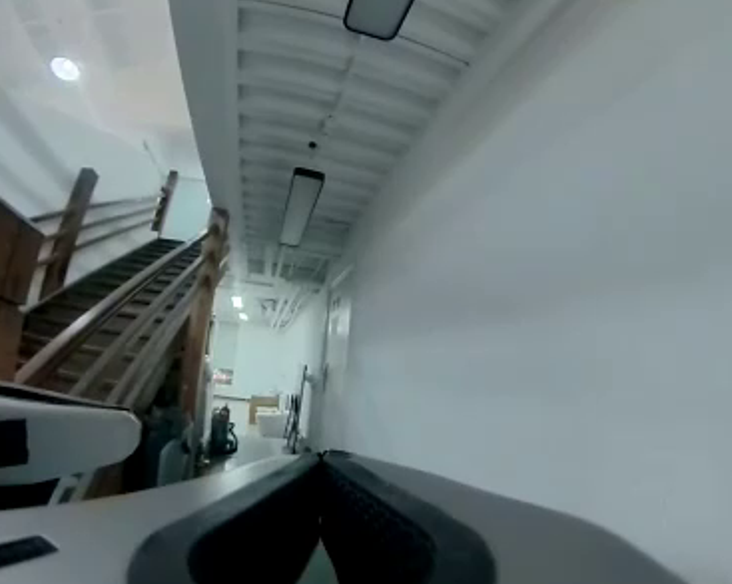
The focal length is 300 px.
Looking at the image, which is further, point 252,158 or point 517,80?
point 252,158

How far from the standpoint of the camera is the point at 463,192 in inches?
54.24

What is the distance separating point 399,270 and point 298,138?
3.971ft

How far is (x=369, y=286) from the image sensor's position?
99.13 inches

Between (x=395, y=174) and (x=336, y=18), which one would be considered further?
(x=395, y=174)

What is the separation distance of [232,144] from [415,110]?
124.4cm

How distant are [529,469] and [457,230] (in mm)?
1022

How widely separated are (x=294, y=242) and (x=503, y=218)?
90.96 inches

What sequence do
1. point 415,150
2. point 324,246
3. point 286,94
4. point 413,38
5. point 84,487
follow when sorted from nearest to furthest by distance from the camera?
point 84,487 → point 413,38 → point 286,94 → point 415,150 → point 324,246

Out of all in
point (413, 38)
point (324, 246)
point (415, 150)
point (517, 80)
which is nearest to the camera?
point (517, 80)

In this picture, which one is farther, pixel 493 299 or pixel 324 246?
pixel 324 246

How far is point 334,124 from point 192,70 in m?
0.974

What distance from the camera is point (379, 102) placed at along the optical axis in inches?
67.24

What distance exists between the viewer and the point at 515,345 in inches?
37.77

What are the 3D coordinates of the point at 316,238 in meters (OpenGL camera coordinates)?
(-0.598, 0.657, -3.560)

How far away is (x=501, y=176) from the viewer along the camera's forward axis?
1.124 m

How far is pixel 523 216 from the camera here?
100.0 centimetres

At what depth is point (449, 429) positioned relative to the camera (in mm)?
1200

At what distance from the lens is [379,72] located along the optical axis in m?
1.488

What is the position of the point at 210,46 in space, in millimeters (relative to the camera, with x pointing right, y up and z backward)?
(-718, 1202, -1090)

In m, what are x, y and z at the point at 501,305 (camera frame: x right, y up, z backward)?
(0.491, -0.050, -1.054)

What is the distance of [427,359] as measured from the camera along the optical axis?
148.5cm

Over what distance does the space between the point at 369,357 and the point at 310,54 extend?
2037 mm
